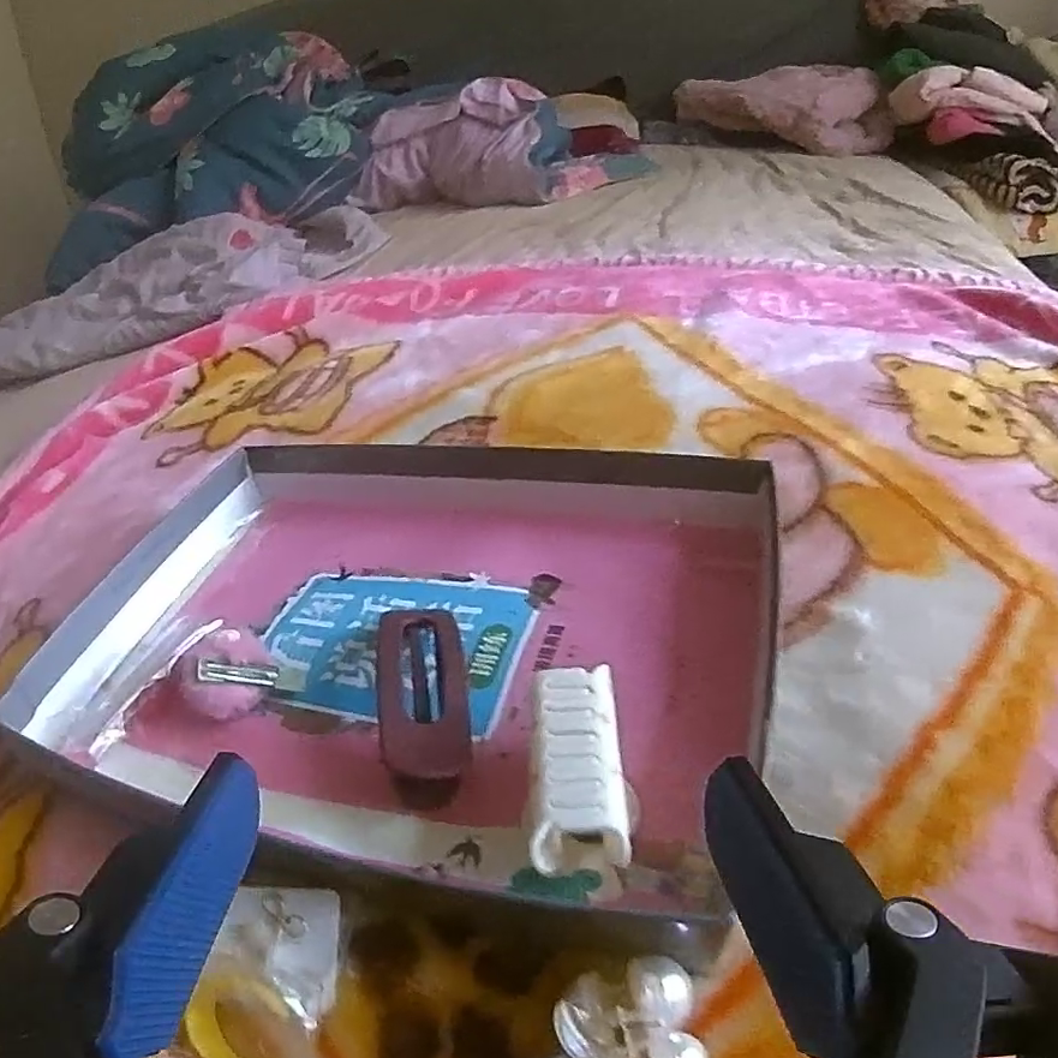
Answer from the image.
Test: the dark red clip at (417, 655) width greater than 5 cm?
No
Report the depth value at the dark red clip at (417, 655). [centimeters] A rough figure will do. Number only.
28
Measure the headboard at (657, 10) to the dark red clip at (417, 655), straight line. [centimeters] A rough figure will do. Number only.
195
